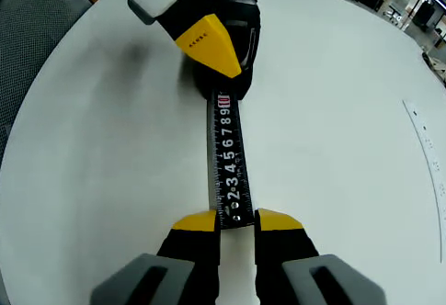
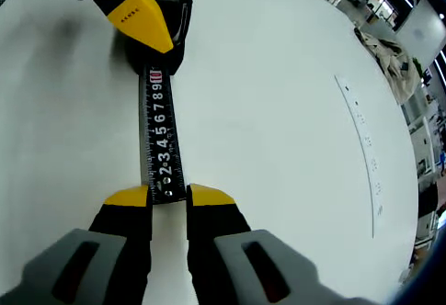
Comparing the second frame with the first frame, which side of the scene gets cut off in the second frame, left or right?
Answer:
left
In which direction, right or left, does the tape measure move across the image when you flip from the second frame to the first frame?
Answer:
right
